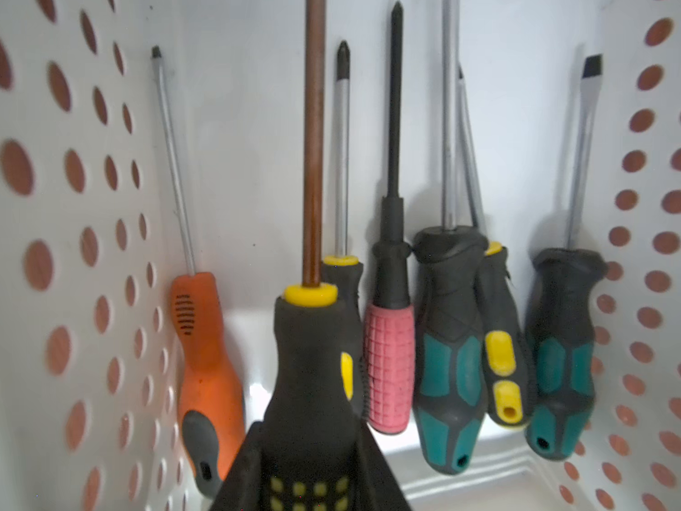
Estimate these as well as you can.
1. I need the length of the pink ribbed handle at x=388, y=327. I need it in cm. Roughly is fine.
about 5 centimeters
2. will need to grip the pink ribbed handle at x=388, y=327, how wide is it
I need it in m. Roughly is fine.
about 0.02 meters
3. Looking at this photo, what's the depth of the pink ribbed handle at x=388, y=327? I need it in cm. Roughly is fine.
about 13 centimeters
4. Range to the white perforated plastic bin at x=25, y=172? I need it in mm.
about 49 millimeters
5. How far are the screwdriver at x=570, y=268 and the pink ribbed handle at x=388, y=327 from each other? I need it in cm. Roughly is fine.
about 8 centimeters
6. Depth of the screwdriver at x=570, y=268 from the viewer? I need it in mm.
about 134 millimeters
